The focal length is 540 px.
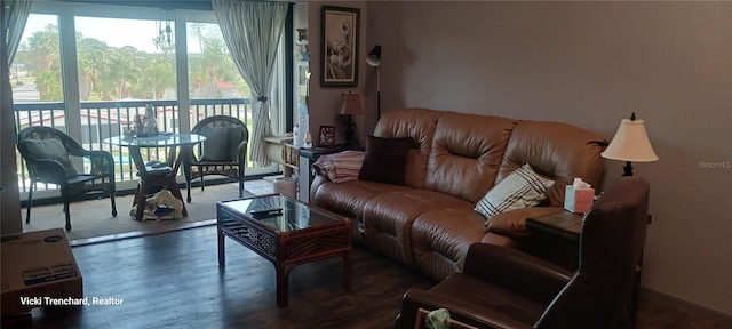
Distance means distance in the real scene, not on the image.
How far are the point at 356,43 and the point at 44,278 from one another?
3.39 m

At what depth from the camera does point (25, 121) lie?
519cm

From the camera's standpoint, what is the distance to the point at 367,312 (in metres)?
2.97

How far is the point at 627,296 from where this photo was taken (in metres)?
1.68

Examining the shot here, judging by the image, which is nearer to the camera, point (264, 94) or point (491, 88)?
point (491, 88)

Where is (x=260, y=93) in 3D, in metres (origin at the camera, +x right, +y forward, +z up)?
(-1.21, 6.18, 0.82)

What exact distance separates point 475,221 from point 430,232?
0.89 ft

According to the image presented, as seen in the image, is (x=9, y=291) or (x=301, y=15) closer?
(x=9, y=291)

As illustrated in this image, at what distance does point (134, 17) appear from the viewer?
17.9 ft

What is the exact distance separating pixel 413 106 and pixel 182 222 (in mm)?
2247

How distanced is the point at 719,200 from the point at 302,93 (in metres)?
3.70

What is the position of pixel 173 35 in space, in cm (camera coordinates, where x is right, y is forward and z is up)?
(-202, 568, 135)

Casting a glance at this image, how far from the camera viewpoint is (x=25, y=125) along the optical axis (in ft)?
17.0

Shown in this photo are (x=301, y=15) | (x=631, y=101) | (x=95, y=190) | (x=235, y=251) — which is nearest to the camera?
(x=631, y=101)

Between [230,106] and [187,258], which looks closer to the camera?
[187,258]

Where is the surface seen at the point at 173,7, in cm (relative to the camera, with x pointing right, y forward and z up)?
(-199, 558, 162)

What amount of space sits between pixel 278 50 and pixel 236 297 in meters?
3.79

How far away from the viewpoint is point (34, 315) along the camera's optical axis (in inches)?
112

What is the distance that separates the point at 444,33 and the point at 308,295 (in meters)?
2.45

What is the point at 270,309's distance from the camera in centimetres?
299

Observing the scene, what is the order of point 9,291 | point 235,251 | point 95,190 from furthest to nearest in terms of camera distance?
point 95,190, point 235,251, point 9,291

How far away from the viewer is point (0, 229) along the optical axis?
3674 millimetres

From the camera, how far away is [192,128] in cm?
584
